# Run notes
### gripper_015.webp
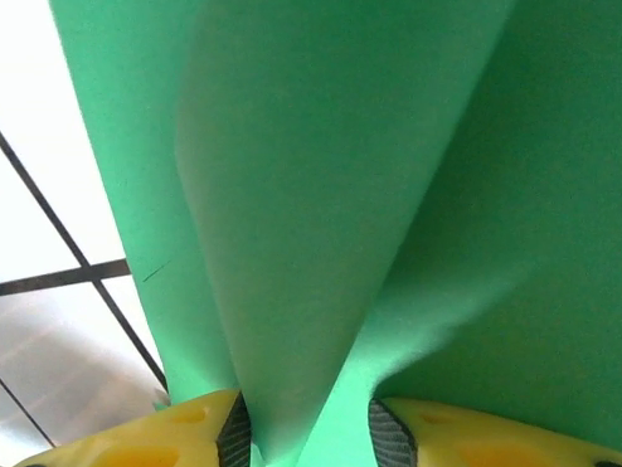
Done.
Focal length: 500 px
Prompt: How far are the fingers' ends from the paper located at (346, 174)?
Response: 5.1 centimetres

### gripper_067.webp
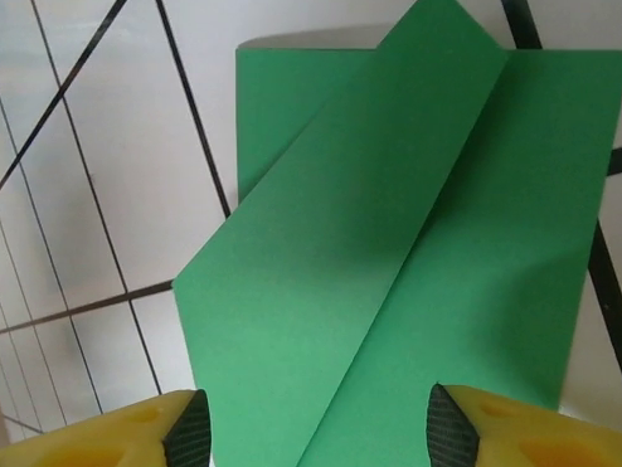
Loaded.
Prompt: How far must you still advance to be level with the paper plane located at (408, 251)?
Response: 2.2 centimetres

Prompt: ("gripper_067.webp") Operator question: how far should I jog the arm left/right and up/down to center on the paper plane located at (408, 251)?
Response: 1.8 centimetres to the right, 2.3 centimetres up

